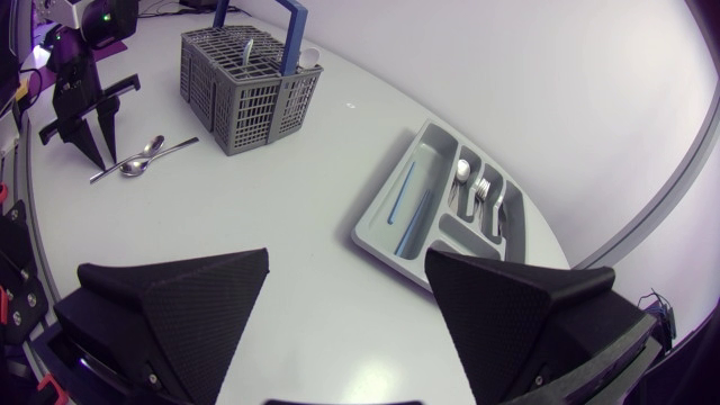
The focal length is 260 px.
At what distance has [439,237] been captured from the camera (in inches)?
12.42

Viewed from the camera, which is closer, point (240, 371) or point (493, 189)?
point (240, 371)

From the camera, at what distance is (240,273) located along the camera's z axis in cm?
7.7

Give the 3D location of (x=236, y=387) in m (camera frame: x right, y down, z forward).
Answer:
(-0.100, 0.175, 0.159)

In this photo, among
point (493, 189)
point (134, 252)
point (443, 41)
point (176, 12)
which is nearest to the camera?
point (134, 252)

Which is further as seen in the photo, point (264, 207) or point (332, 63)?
point (332, 63)

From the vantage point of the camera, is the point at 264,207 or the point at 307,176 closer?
the point at 264,207

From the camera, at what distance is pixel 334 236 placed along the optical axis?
0.310 m

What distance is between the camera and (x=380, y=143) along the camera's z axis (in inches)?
19.17

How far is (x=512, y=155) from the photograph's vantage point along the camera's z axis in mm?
658

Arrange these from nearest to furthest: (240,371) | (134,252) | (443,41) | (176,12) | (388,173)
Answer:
(240,371) → (134,252) → (388,173) → (443,41) → (176,12)

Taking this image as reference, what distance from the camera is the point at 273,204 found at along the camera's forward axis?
1.009 ft

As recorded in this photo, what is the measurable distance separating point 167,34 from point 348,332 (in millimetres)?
883

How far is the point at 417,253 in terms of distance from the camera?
0.296 m

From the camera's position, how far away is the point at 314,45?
0.768 m

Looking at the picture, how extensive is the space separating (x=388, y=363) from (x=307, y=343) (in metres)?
0.090

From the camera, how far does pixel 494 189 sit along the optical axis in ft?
1.613

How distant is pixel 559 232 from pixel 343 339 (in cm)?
86.4

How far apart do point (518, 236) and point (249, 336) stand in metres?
0.468

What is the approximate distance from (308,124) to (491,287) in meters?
0.425

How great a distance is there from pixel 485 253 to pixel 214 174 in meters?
0.406

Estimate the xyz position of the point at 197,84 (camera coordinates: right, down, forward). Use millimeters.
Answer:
(-231, -159, 316)

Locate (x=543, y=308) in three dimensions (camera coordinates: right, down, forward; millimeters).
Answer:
(40, 25, 37)
